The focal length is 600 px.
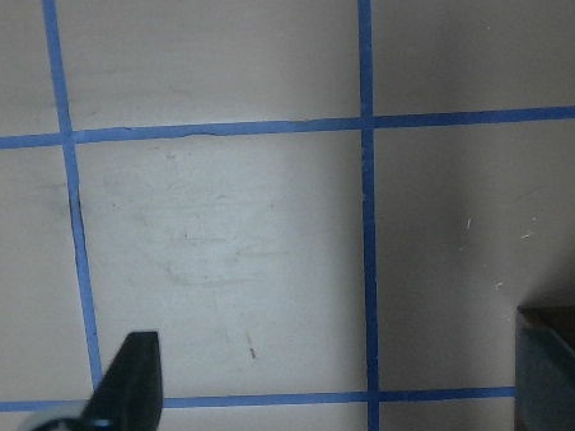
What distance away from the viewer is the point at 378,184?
46.7cm

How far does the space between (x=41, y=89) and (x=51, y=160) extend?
0.180 ft

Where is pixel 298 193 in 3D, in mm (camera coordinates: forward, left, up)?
(470, -9, 17)

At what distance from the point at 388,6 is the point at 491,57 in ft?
0.285

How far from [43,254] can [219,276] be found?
143 mm

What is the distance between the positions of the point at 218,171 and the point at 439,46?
7.61 inches

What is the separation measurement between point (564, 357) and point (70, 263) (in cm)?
43.3

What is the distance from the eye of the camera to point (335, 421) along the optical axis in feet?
1.711

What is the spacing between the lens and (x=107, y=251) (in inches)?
19.05

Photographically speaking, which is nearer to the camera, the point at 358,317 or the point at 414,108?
the point at 414,108

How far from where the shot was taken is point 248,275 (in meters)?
0.488

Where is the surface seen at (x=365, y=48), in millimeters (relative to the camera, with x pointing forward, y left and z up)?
(440, -59, 125)

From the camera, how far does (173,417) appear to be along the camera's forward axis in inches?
20.60

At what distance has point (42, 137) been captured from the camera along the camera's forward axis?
46.1 cm

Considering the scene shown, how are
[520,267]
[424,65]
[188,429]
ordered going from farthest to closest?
[188,429]
[520,267]
[424,65]

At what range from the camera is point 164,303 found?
49.5cm

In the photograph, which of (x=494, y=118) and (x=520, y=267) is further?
(x=520, y=267)

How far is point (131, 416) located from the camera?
12.2cm

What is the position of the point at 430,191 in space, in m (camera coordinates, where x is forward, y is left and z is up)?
(0.467, -0.113, 0.019)

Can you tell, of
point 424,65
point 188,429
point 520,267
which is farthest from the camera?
point 188,429

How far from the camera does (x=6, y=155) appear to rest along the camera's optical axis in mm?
465

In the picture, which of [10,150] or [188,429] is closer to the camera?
[10,150]

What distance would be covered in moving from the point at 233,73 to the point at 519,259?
0.272 m
